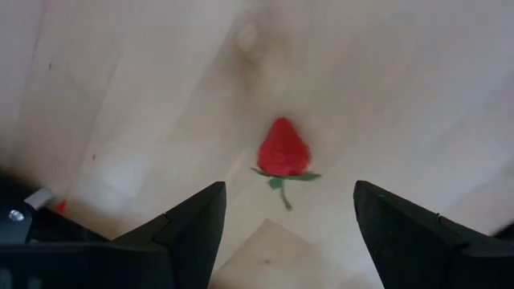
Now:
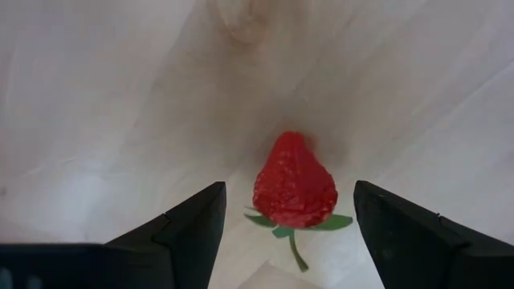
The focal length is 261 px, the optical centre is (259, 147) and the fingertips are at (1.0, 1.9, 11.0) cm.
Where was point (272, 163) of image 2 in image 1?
[270, 137]
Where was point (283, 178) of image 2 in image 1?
[275, 146]
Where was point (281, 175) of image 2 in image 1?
[274, 144]
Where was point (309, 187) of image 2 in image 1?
[292, 151]
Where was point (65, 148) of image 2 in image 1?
[135, 128]
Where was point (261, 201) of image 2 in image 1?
[261, 160]
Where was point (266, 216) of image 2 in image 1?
[264, 170]
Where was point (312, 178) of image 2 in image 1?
[294, 146]
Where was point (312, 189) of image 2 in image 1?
[293, 152]
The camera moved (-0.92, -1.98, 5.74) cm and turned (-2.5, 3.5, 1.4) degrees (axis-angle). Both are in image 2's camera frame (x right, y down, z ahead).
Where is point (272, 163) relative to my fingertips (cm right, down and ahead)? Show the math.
Match in image 1: (270, 137)
Lens distortion: small
Corrected for the turn = (270, 137) rotated by (2.5, -3.5, -1.4) degrees = (254, 126)
Disparity in y = 126 - 163 = -37 px
Pixels from centre = 126 - 147 = -21 px
Depth = (focal length × move down - pixels from centre × move ahead) / disparity = (261 × (-1.98) - (-21) × 5.74) / (-37) = (-516.78 - (-120.54)) / (-37) = -396.24 / (-37) = 10.7 cm
Right of the camera = (x - centre x) × depth / focal length = (272 - 259) × 10.7 / 261 = 0.5 cm
Down from the camera = (y - centre y) × depth / focal length = (163 - 147) × 10.7 / 261 = 0.7 cm
From the fingertips = (right, down, depth) - fingertips = (0.5, 0.7, 10.7) - (1.0, 1.9, 11.0) = (-0.5, -1.2, -0.3) cm
Between the fingers? maybe
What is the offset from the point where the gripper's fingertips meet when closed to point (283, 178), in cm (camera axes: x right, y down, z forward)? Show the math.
Match in image 1: (275, 146)
Lens distortion: small
Corrected for the turn = (275, 146) rotated by (2.5, -3.5, -1.4) degrees = (259, 134)
Disparity in y = 134 - 178 = -44 px
Pixels from centre = 134 - 147 = -13 px
Depth = (focal length × move down - pixels from centre × move ahead) / disparity = (261 × (-1.98) - (-13) × 5.74) / (-44) = (-516.78 - (-74.62)) / (-44) = -442.16 / (-44) = 10.0 cm
Right of the camera = (x - centre x) × depth / focal length = (283 - 259) × 10.0 / 261 = 0.9 cm
Down from the camera = (y - centre y) × depth / focal length = (178 - 147) × 10.0 / 261 = 1.2 cm
From the fingertips = (right, down, depth) - fingertips = (0.9, 1.2, 10.0) - (1.0, 1.9, 11.0) = (-0.1, -0.7, -1.0) cm
Between the fingers? maybe
